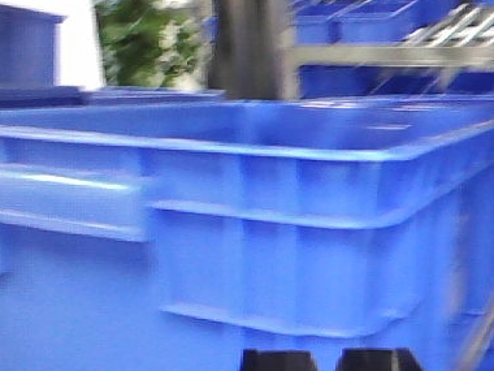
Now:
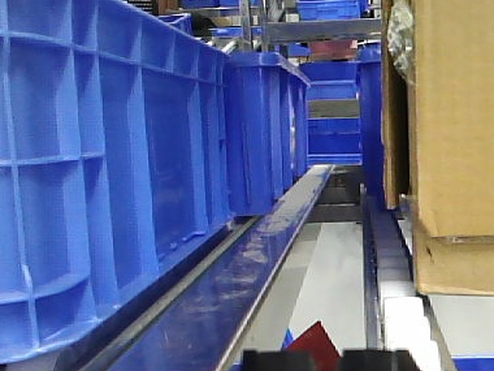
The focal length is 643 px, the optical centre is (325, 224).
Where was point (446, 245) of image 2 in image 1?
out of view
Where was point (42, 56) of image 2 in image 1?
[390, 229]
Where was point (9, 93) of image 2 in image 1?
[363, 272]
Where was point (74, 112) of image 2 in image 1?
[409, 272]
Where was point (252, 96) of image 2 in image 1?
out of view
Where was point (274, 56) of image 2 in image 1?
out of view
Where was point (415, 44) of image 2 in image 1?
out of view
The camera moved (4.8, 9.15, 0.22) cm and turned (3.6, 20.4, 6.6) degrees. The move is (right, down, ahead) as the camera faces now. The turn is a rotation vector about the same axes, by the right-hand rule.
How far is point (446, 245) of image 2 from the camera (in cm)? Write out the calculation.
In image 1: out of view, so can't triangulate
Estimated depth ≈ 35.7 cm
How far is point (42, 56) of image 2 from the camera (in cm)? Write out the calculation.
In image 1: (390, 229)
Lens distortion: small
Corrected for the turn = (390, 229) rotated by (-3.6, -20.4, -6.6) degrees = (160, 276)
Disparity in y = 276 − 56 = 220 px
Pixels from centre = 276 − 224 = 52 px
Depth = (focal length × move down − pixels from centre × move ahead) / disparity = (643 × 9.15 − 52 × 0.22) / 220 = (5883.45 − 11.44) / 220 = 5872.01 / 220 = 26.7 cm
